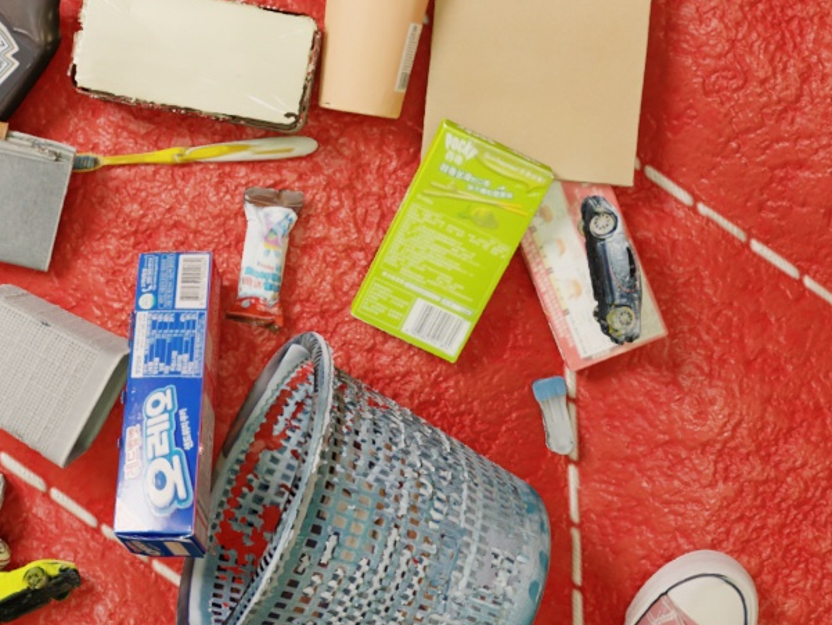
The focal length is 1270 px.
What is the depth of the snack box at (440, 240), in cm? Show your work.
Opposite edges: (501, 144), (405, 341)
True size parallel to the image plane ~ 15.5 cm
Size in pixels = sqrt((501 - 405)**2 + (341 - 144)**2) = 219 px
Distance from the camera = focal length * true size / size in pixels = 1270 * 15.5 / 219 = 89.9 cm
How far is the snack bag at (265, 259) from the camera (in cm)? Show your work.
Opposite edges: (275, 189), (256, 325)
True size parallel to the image plane ~ 10.0 cm
Size in pixels = sqrt((275 - 256)**2 + (325 - 189)**2) = 137 px
Distance from the camera = focal length * true size / size in pixels = 1270 * 10.0 / 137 = 92.7 cm
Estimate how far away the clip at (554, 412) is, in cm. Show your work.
Opposite edges: (549, 376), (571, 459)
True size parallel to the image plane ~ 6.2 cm
Size in pixels = sqrt((571 - 549)**2 + (459 - 376)**2) = 86 px
Distance from the camera = focal length * true size / size in pixels = 1270 * 6.2 / 86 = 91.6 cm
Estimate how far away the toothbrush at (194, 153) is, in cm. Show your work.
Opposite edges: (73, 165), (318, 145)
True size parallel to the image plane ~ 18.0 cm
Size in pixels = sqrt((318 - 73)**2 + (165 - 145)**2) = 246 px
Distance from the camera = focal length * true size / size in pixels = 1270 * 18.0 / 246 = 92.9 cm
